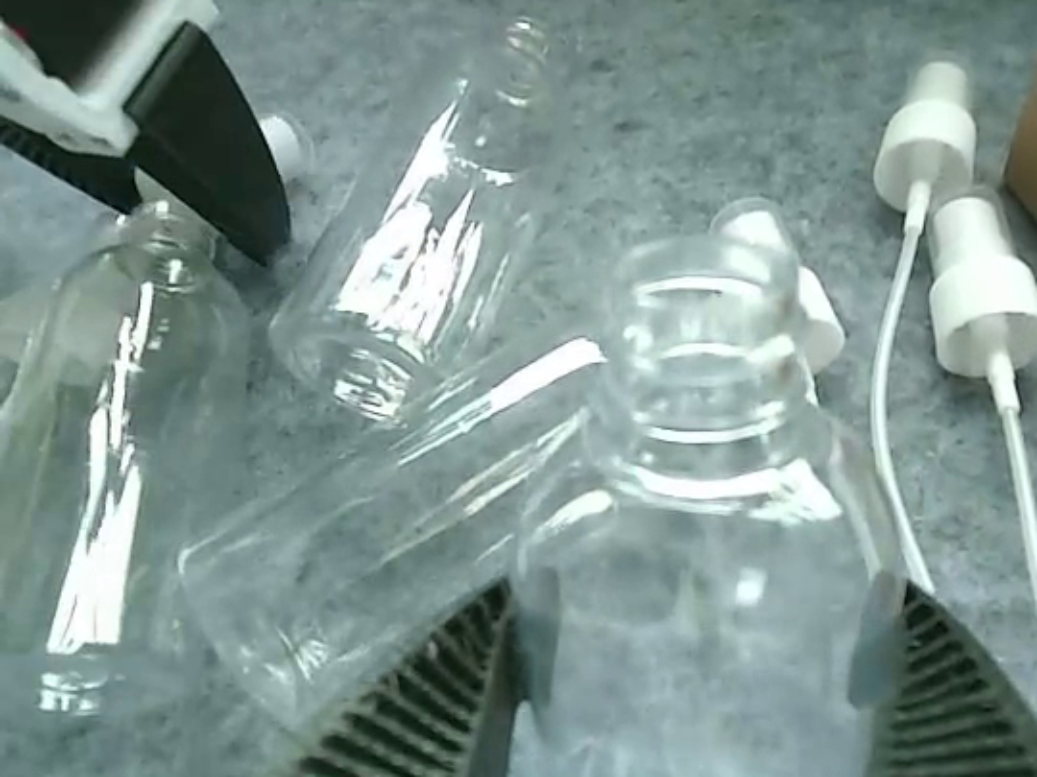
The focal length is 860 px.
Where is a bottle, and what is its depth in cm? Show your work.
Position in the image: (118, 415)
Edge pixels: (105, 714), (132, 214)
Size in pixels = sqrt((132 - 105)^2 + (714 - 214)^2) = 501 px
Physical size ≈ 11.8 cm
Distance = focal length * physical size / size in pixels = 860 * 11.8 / 501 = 20.3 cm
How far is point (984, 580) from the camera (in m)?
0.173
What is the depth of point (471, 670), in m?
0.104
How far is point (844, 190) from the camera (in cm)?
22.8
